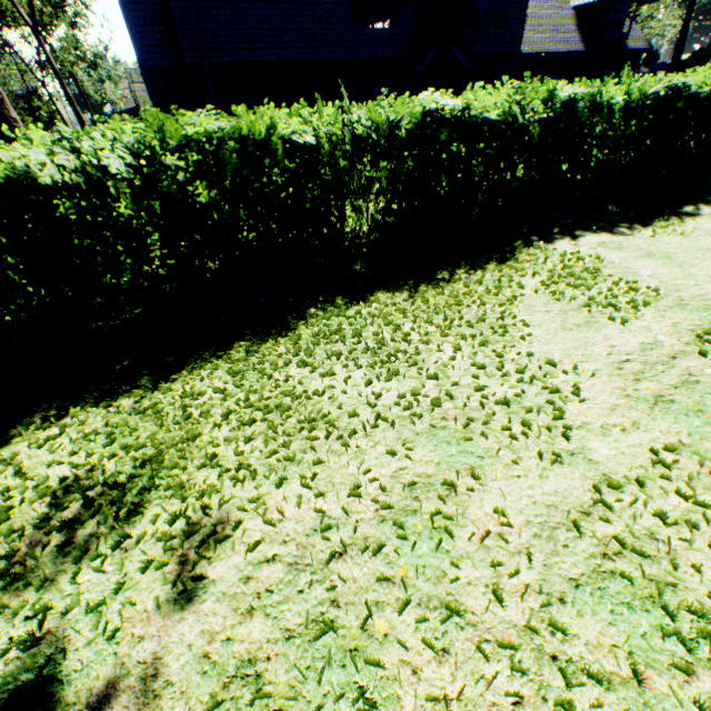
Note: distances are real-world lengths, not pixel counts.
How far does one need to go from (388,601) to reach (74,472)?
116 inches

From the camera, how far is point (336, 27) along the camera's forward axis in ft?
42.9

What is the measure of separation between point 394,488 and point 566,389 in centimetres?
207

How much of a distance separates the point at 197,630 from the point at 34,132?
6778 millimetres

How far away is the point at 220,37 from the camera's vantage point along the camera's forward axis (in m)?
11.7

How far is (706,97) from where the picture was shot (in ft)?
31.2

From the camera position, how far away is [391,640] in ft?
6.70

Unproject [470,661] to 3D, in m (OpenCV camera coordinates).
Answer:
(0.63, 1.67, 1.94)

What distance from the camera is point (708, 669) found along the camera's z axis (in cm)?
185

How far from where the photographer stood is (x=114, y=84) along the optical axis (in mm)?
76500

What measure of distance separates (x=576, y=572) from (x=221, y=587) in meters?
2.30

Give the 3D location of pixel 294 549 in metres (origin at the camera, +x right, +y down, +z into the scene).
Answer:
(-0.43, 1.37, 2.52)

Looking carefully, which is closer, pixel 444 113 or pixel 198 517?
pixel 198 517

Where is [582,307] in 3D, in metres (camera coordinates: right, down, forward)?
(3.05, -0.65, 4.78)

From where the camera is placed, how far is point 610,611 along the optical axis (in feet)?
6.80

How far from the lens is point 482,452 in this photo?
3.03 meters

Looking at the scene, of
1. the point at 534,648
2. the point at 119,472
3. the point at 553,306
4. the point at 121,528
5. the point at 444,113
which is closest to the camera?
the point at 534,648

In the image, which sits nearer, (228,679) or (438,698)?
(438,698)

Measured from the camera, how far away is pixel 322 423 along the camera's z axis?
3.43m

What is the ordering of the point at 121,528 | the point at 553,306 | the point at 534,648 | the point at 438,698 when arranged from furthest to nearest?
the point at 553,306 > the point at 121,528 > the point at 534,648 > the point at 438,698

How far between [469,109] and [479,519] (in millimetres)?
7085

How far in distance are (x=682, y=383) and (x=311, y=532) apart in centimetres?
380
